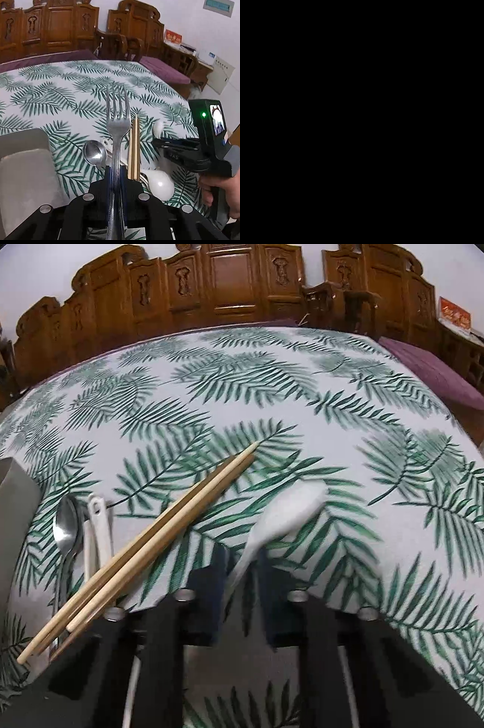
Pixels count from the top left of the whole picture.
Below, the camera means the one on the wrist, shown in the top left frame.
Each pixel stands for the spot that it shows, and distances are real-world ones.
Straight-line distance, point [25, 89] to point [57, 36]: ninety-one centimetres.
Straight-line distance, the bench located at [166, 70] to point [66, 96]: ninety-six centimetres.
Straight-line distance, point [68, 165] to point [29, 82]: thirty-six centimetres.
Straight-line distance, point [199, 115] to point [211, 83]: one hundred eighty-two centimetres.
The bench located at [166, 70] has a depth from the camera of one hundred nine centimetres.
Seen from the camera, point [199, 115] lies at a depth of seventeen centimetres.
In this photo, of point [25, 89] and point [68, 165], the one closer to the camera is point [68, 165].
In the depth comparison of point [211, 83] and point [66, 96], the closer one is point [66, 96].
